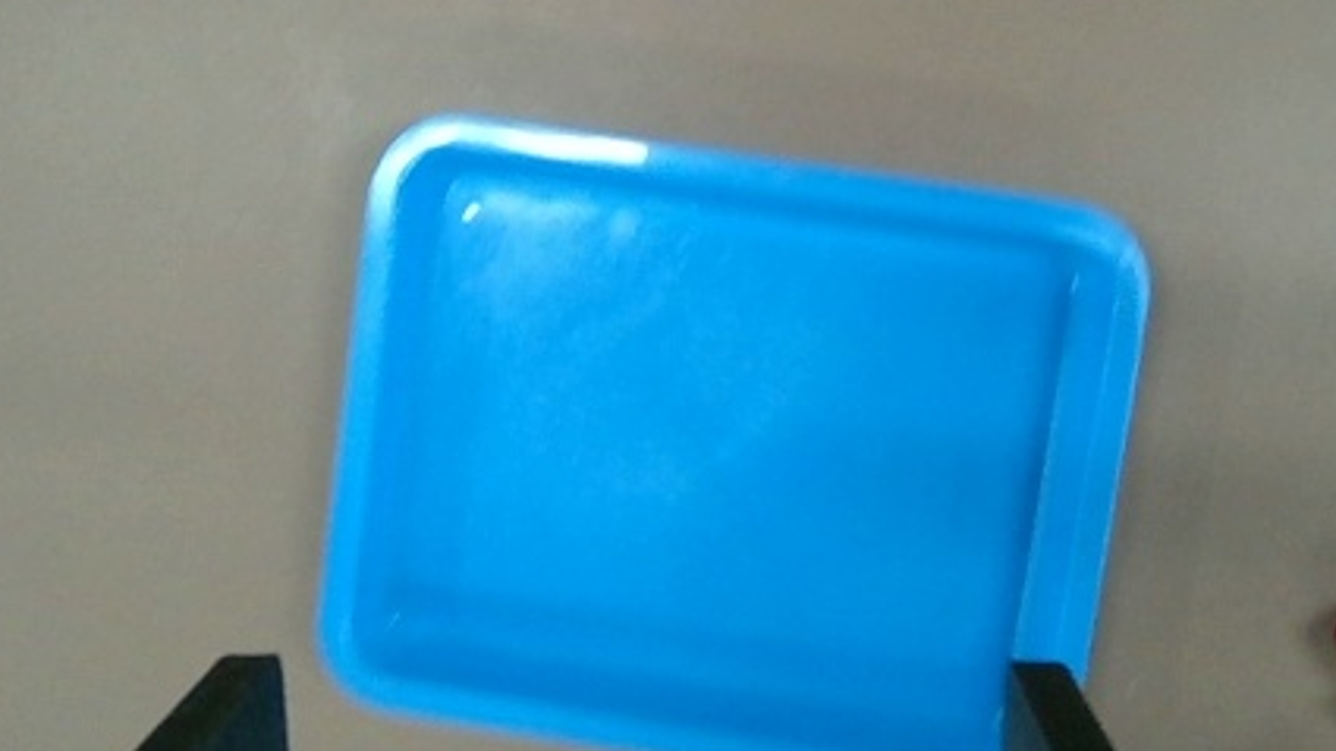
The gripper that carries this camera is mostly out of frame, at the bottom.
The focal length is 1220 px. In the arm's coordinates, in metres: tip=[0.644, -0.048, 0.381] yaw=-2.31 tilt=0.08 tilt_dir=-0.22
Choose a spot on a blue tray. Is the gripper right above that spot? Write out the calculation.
Blue tray: pixel (743, 444)
Where the gripper would land: (733, 389)
Gap right in the image ≈ 0.004 m
Gap up in the image ≈ -0.025 m
Image right, in the arm's axes = (cos(yaw), sin(yaw)) = (cos(-2.31), sin(-2.31)) = (-0.674, -0.739)
Image up, in the arm's axes = (-sin(yaw), cos(yaw)) = (0.739, -0.674)
Move = gap right × image right + gap up × image up = 0.004 × (-0.674, -0.739) + (-0.025) × (0.739, -0.674) = (-0.021, 0.014) m
Goal = tip + move = (0.644, -0.048) + (-0.021, 0.014) = (0.623, -0.034) m
Length of the move = √((-0.021)² + 0.014²) = 0.025 m
Lined up (within 0.02 m)? 0.025 ≥ 0.02, so no
